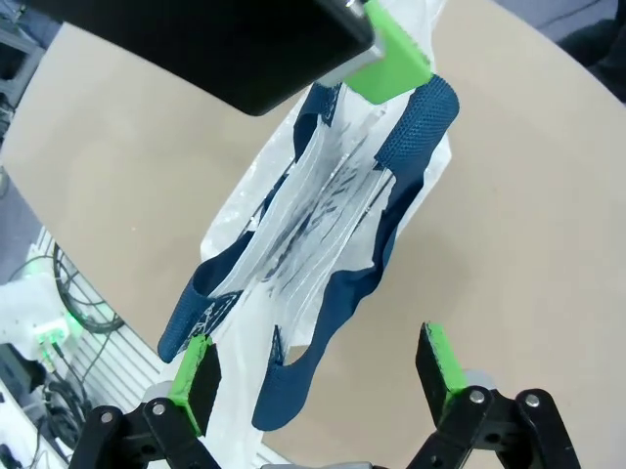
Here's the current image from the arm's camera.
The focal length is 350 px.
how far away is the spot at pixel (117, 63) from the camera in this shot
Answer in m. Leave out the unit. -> 0.410
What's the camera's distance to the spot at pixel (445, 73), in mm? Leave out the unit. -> 312
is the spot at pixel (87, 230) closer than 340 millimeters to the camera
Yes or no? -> No
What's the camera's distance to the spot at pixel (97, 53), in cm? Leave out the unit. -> 41.7
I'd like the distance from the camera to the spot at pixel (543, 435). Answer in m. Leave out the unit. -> 0.066
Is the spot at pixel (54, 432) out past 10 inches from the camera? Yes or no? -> Yes
